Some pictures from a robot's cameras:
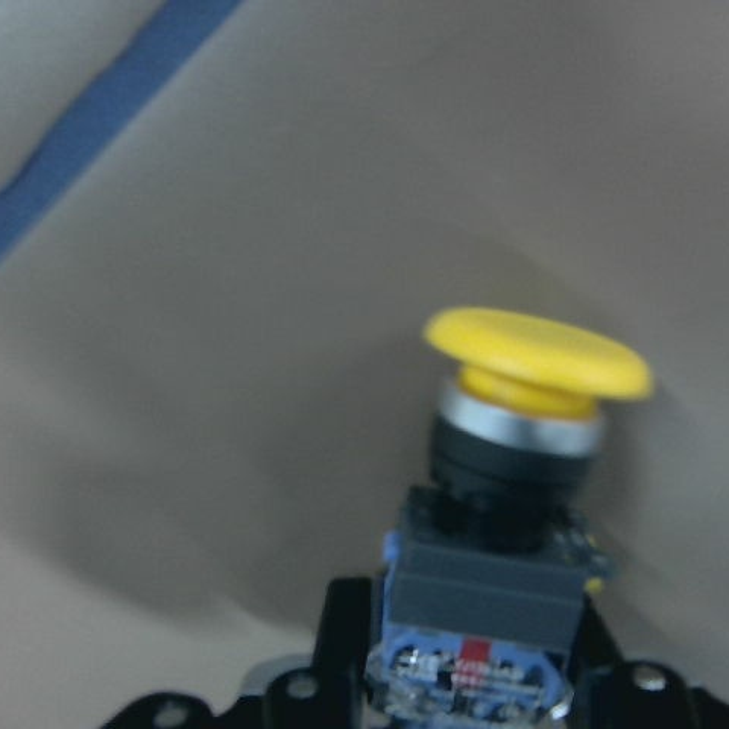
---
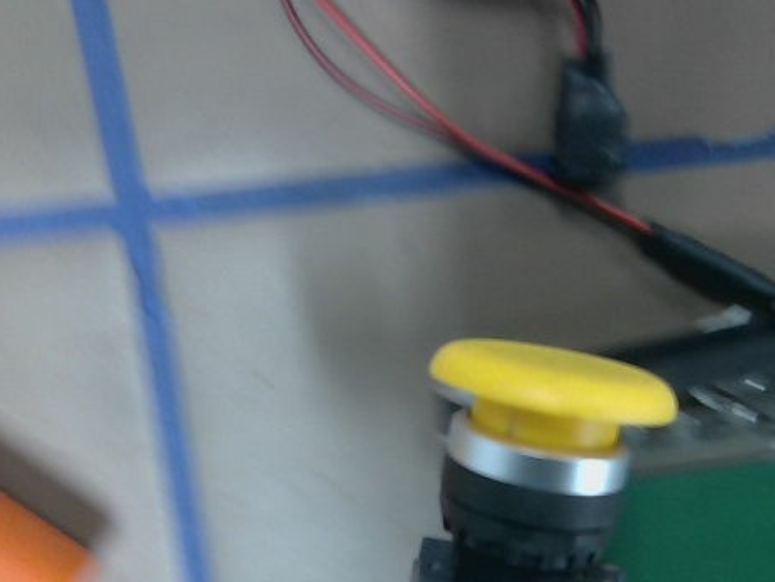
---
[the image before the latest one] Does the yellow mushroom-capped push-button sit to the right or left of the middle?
right
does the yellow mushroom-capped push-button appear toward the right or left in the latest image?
right
